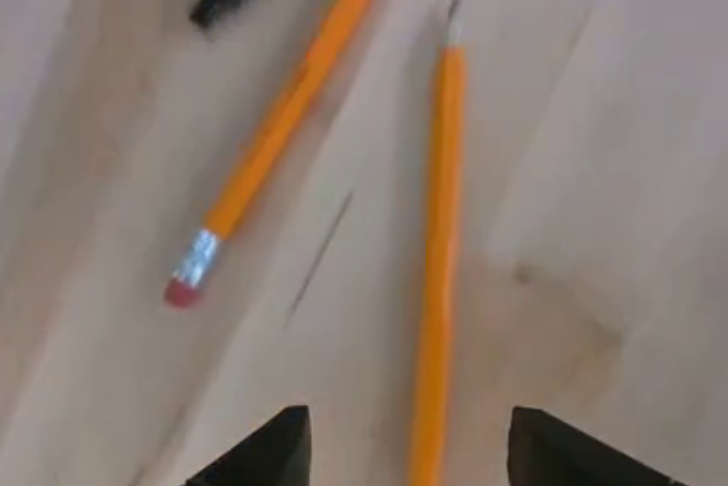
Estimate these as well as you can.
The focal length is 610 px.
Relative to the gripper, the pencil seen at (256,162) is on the left.
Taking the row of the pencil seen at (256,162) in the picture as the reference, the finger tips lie below it.
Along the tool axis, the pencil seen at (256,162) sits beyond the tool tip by 5.6 cm.
